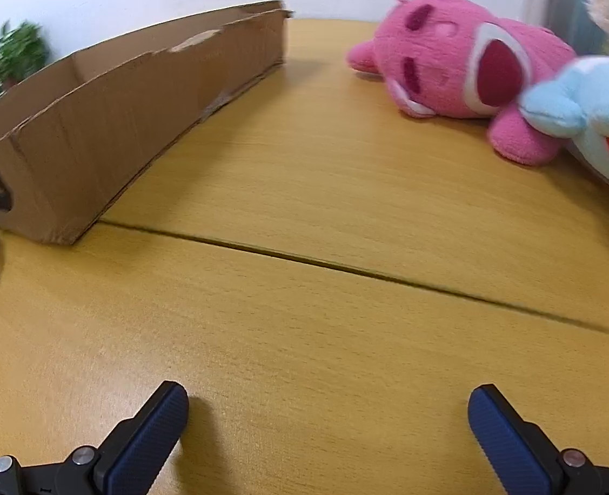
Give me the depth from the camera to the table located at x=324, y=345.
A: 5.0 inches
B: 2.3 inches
A
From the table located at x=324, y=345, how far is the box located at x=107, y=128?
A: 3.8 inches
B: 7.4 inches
B
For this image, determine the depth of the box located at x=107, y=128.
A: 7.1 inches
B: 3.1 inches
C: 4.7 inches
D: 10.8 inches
A
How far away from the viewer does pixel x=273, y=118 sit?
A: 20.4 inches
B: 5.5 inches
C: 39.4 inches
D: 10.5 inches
D
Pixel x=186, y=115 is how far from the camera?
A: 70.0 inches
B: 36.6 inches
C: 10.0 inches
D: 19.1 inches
C
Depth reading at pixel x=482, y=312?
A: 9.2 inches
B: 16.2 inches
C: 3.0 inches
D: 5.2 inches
D
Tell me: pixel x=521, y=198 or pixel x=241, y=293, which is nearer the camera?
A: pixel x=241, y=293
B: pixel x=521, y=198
A
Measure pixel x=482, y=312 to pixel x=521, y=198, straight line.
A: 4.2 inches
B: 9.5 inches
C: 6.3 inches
A
